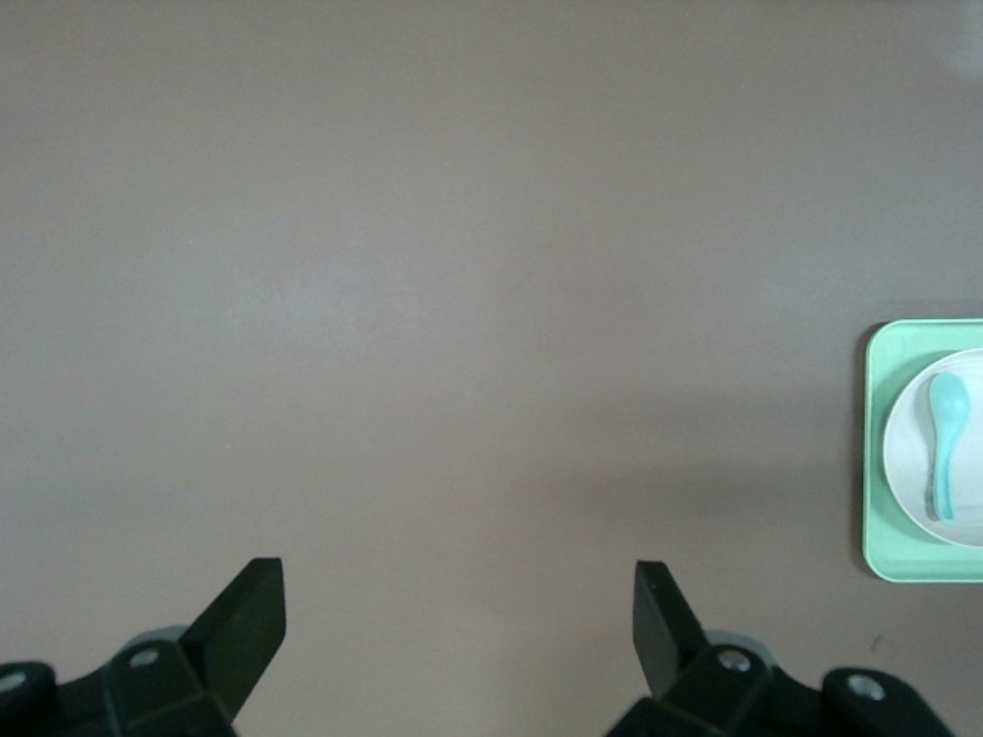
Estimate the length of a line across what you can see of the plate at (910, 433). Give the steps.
Real size ≈ 17.3 cm
Opposite edges: (933, 363), (933, 535)
Apparent size = 535 - 363 = 172 px
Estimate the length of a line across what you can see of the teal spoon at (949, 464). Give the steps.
Real size ≈ 14.7 cm
Opposite edges: (949, 373), (949, 519)
Apparent size = 519 - 373 = 146 px
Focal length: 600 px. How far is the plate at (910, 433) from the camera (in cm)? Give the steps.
Distance = focal length × real size / apparent size = 600 × 17.3 / 172 = 60.3 cm
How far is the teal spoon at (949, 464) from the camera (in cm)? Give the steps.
Distance = focal length × real size / apparent size = 600 × 14.7 / 146 = 60.4 cm
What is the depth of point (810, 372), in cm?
59.6
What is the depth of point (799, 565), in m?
0.605
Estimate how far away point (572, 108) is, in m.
0.591
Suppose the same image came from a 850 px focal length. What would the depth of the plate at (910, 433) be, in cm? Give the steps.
Distance = focal length × real size / apparent size = 850 × 17.3 / 172 = 85.5 cm
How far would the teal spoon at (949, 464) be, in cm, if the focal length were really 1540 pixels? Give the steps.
Distance = focal length × real size / apparent size = 1540 × 14.7 / 146 = 155.1 cm
